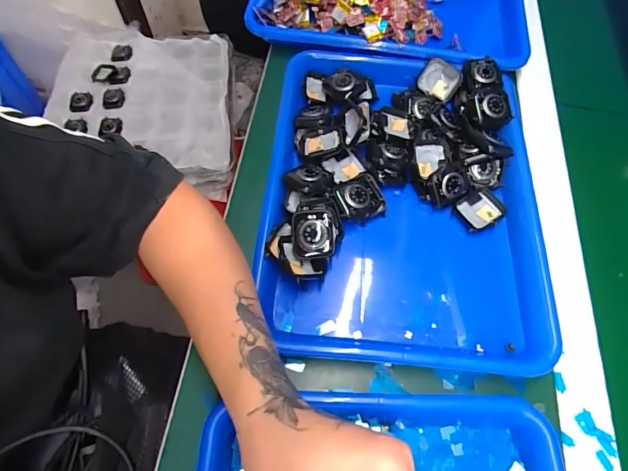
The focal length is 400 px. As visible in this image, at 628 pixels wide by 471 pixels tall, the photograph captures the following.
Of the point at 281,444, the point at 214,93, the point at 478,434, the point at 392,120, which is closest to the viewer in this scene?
the point at 281,444

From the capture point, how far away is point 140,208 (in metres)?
0.314

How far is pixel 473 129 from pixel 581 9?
43.1 cm

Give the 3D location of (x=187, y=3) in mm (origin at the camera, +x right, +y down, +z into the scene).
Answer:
(-399, -730, 1273)

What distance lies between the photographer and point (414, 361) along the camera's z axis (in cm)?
30.7

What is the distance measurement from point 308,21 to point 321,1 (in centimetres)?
2.8

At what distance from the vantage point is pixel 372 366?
1.086ft

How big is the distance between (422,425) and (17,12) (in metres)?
1.361

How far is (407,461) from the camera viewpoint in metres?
0.186

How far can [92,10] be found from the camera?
1038 millimetres

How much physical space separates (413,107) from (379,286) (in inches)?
8.02

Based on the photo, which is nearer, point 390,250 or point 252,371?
point 252,371

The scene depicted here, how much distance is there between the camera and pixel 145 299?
111.2 centimetres

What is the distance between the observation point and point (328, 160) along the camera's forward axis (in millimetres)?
407

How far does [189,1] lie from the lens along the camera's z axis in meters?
1.267

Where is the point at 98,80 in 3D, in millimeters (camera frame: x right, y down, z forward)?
(-399, -287, 749)

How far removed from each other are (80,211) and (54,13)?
103.4cm

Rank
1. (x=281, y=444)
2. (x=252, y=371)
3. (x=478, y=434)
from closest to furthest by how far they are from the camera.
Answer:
1. (x=281, y=444)
2. (x=252, y=371)
3. (x=478, y=434)

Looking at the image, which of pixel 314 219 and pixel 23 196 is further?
pixel 314 219

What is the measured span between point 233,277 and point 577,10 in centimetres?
70.9

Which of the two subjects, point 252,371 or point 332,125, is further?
point 332,125

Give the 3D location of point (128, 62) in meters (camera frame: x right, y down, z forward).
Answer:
(-0.360, -0.336, 0.785)

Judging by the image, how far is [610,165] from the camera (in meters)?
0.877
